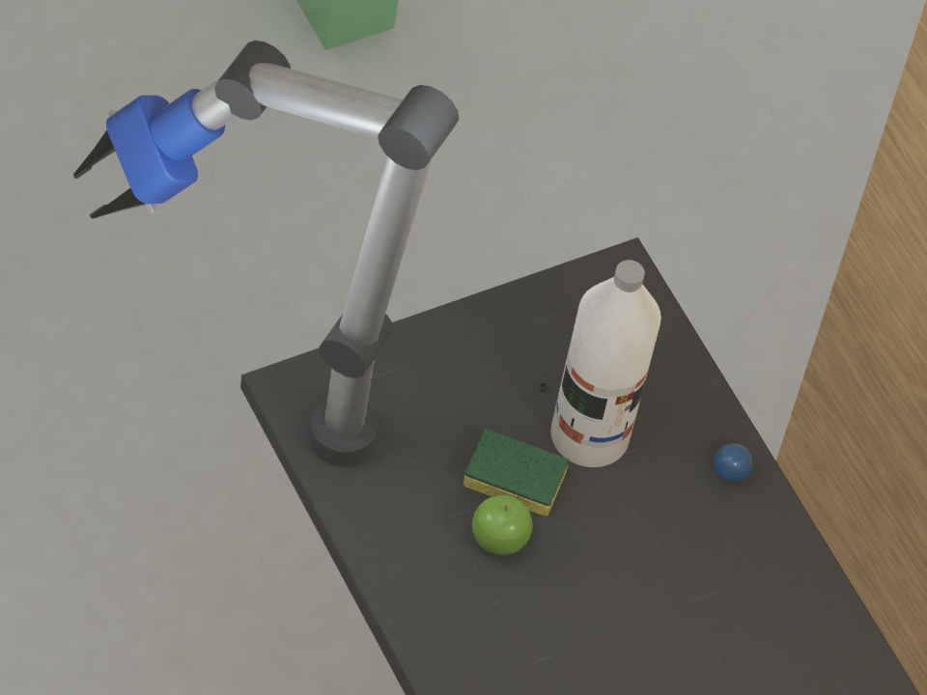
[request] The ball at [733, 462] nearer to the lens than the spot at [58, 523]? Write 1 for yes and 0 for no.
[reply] 1
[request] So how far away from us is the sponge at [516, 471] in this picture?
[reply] 13.4 ft or so.
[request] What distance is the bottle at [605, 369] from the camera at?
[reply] About 13.1 ft from the camera.
